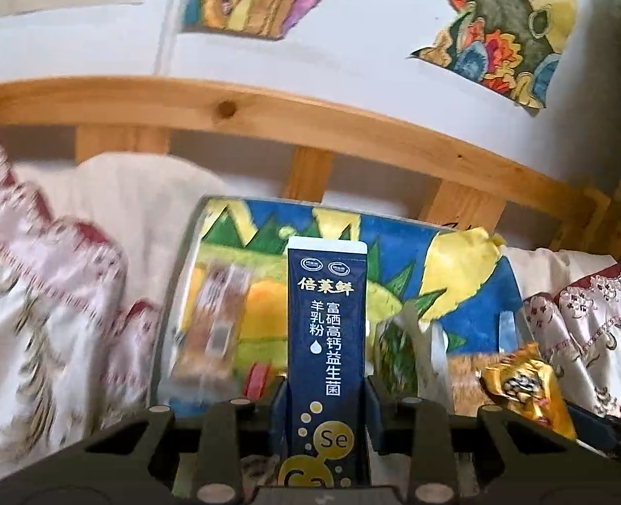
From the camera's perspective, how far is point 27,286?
0.239 m

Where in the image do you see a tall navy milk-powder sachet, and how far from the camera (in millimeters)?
(326, 329), 162 millimeters

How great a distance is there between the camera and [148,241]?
35.1 cm

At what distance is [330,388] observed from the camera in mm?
142

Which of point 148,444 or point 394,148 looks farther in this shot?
point 394,148

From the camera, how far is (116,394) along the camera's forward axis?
24.7cm

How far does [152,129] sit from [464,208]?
40.5 centimetres

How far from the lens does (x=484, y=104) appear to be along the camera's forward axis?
1.547ft

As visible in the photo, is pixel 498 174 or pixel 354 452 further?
pixel 498 174

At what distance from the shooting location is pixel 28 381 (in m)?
0.187

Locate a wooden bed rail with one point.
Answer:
(324, 124)

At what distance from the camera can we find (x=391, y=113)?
468 mm

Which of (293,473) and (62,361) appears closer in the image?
(293,473)

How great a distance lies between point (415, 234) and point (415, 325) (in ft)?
0.565

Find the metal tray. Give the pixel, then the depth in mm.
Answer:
(173,309), 302 mm

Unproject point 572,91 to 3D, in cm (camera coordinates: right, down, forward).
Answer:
(42.4, -28.4, 46.1)

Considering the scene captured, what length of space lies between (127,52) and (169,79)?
10.1cm

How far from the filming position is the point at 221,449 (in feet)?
0.232

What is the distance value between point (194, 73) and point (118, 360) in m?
0.338

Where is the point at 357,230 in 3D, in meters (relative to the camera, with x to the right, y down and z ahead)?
(0.053, -0.025, 0.421)
